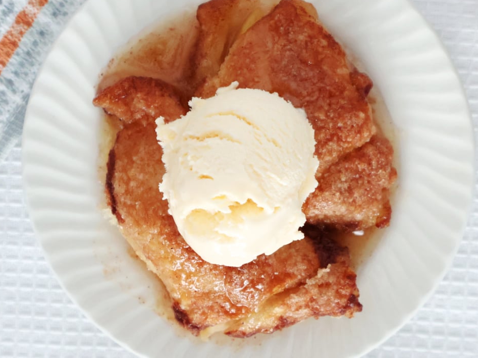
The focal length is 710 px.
Find the distance between the scoop of vanilla ice cream at <238, 173> and the golden brown pastry crust at <338, 151>. Report lengths in mm. approximately 52 mm
The scoop of vanilla ice cream — how wide is it in reality, in mm? approximately 56 mm
distance camera the golden brown pastry crust at <338, 151>
Report lengths in mm. approximately 289 mm
